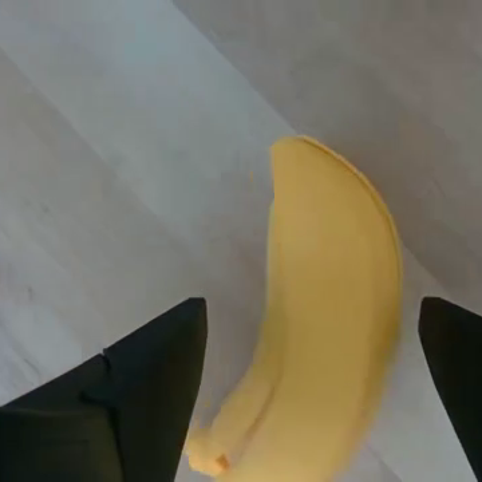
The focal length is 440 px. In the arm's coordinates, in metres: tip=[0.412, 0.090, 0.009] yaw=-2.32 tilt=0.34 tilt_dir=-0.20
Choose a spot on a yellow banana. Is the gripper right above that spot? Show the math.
Yellow banana: at (330, 308)
Where the gripper would land: (318, 321)
Offset right in the picture ≈ 0.003 m
Offset up in the picture ≈ 0.004 m
Picture right, in the arm's axes = (cos(yaw), sin(yaw)) = (cos(-2.32), sin(-2.32)) = (-0.681, -0.732)
Picture up, in the arm's axes = (-sin(yaw), cos(yaw)) = (0.732, -0.681)
Move = offset right × picture right + offset up × picture up = 0.003 × (-0.681, -0.732) + 0.004 × (0.732, -0.681) = (0.001, -0.005) m
Goal = tip + move = (0.412, 0.090) + (0.001, -0.005) = (0.413, 0.085) m
Distance to move = √(0.001² + (-0.005)²) = 0.005 m
Lined up (within 0.02 m)? 0.005 < 0.02, so yes
